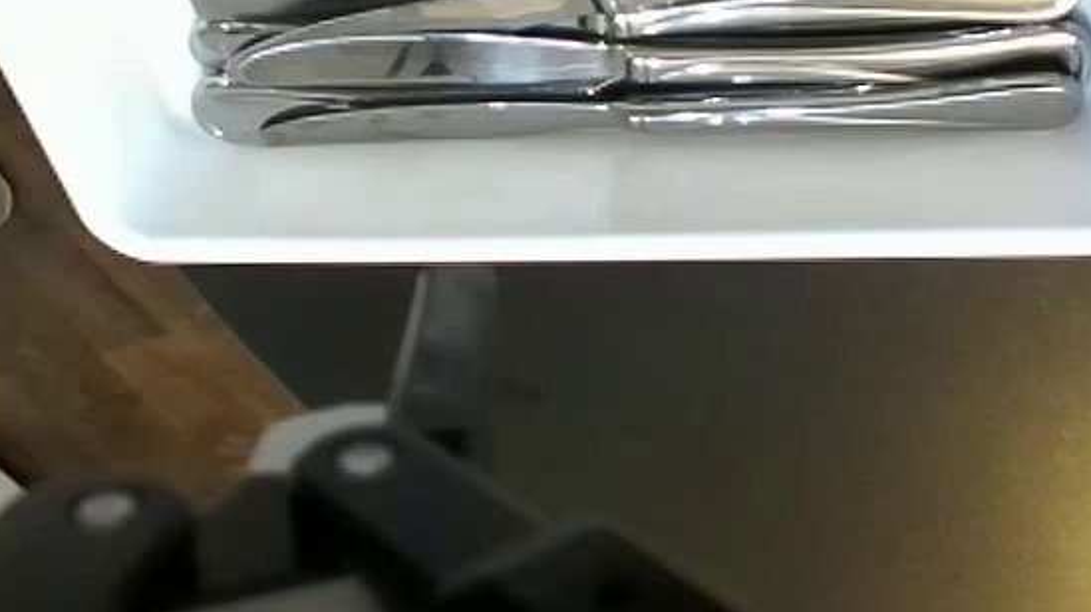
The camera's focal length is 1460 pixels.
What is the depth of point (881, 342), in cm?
45.9
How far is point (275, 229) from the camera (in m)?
0.40
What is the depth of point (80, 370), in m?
1.76
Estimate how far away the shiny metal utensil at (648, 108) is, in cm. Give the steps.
Physical size ≈ 24.0 cm
Endpoints: (195, 115), (1080, 102)
Apparent size = √((1080 - 195)² + (115 - 102)²) = 885 px
Depth = focal length · physical size / apparent size = 1460 · 24.0 / 885 = 39.6 cm
